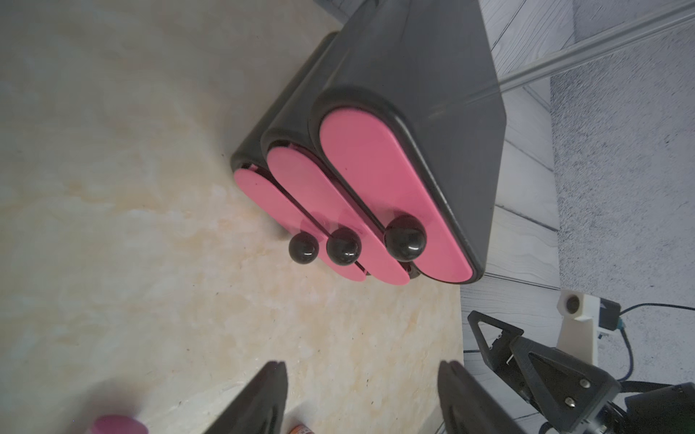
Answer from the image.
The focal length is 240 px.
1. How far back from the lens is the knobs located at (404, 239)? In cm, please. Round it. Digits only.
17
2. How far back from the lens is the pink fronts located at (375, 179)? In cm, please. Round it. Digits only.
15
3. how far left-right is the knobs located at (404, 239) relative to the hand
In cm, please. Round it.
3 right
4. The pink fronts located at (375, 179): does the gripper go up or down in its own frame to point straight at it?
up
